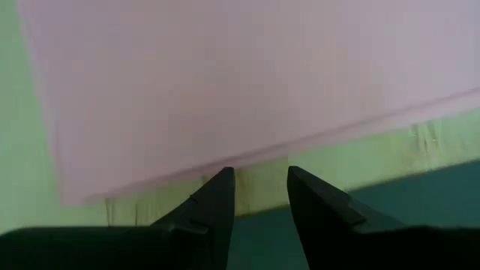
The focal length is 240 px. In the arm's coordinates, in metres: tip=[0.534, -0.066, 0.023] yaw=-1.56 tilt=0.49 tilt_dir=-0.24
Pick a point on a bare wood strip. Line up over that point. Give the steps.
Bare wood strip: at (262, 180)
Where the gripper would land: (259, 178)
Offset right in the image ≈ 0.002 m
Offset up in the image ≈ -0.001 m
Image right, in the arm's axes = (cos(yaw), sin(yaw)) = (cos(-1.56), sin(-1.56)) = (0.011, -1.000)
Image up, in the arm's axes = (-sin(yaw), cos(yaw)) = (1.000, 0.011)
Move = offset right * image right + offset up * image up = 0.002 * (0.011, -1.000) + (-0.001) * (1.000, 0.011) = (-0.001, -0.002) m
Target = tip + move = (0.534, -0.066) + (-0.001, -0.002) = (0.533, -0.068) m
Distance to move = sqrt((-0.001)^2 + (-0.002)^2) = 0.002 m
Lined up to begin with (within 0.02 m)? 0.002 < 0.02, so yes
